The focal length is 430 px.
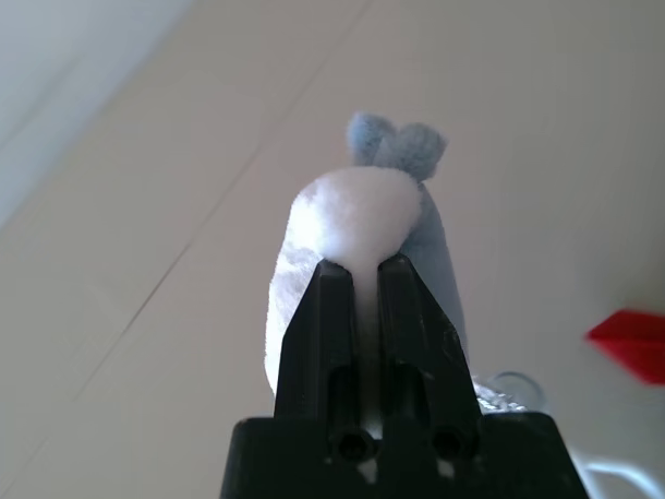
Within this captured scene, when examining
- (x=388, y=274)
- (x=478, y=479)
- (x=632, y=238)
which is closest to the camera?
(x=478, y=479)

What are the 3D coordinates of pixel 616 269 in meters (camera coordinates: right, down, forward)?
(0.128, 0.009, 0.193)

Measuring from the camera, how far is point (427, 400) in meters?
0.07

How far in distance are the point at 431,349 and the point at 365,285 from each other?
33mm

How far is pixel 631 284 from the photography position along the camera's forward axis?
186 mm

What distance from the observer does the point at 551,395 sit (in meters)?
0.18

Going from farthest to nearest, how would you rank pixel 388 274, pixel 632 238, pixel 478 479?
1. pixel 632 238
2. pixel 388 274
3. pixel 478 479

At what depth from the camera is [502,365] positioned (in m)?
0.20

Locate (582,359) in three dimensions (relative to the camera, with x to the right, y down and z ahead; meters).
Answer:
(0.105, 0.046, 0.180)

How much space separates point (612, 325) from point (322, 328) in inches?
5.88

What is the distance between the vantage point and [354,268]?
0.374 feet

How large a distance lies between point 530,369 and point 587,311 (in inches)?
1.41

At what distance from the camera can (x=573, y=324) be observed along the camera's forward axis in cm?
18.9

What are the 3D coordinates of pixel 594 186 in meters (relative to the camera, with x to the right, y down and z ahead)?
(0.135, -0.033, 0.221)

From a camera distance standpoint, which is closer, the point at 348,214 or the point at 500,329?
the point at 348,214

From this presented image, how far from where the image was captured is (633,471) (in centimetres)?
15.2

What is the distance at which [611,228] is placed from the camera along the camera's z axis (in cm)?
20.4

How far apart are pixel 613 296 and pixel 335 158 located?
22.3cm

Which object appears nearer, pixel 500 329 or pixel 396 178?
pixel 396 178

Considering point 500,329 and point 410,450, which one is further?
point 500,329

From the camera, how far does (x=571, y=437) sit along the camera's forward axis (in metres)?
0.17

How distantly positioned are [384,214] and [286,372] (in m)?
0.06
